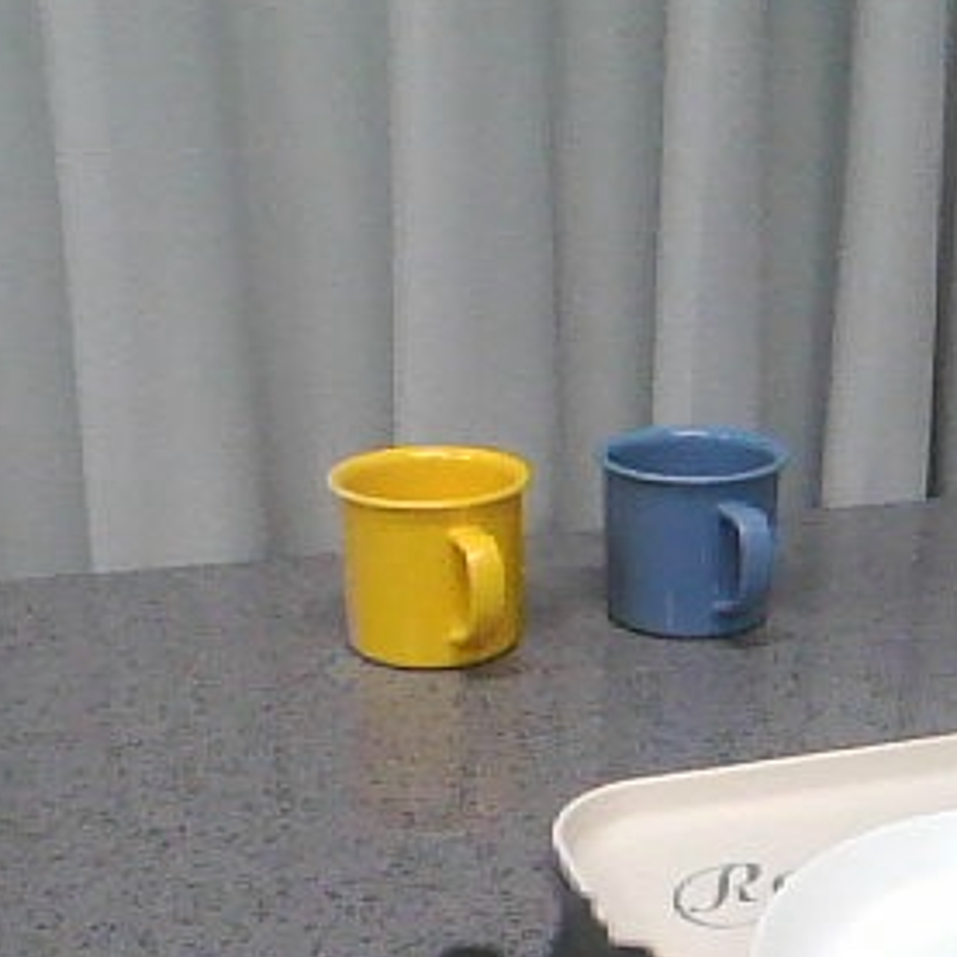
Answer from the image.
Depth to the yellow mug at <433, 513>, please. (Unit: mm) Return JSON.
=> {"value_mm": 617}
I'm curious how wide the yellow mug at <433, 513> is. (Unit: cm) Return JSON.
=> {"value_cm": 6.8}
